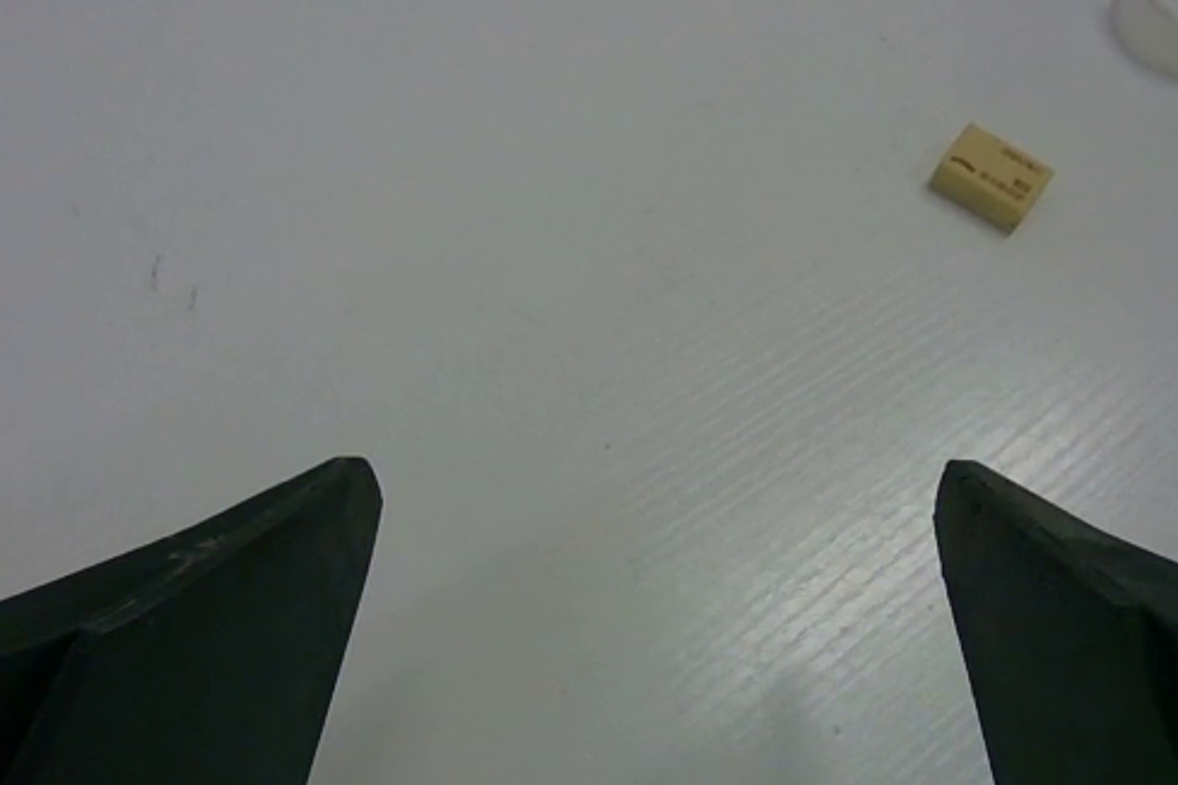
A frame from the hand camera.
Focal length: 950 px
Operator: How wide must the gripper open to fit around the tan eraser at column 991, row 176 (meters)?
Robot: about 0.031 m
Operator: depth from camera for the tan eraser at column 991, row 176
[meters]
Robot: about 0.297 m
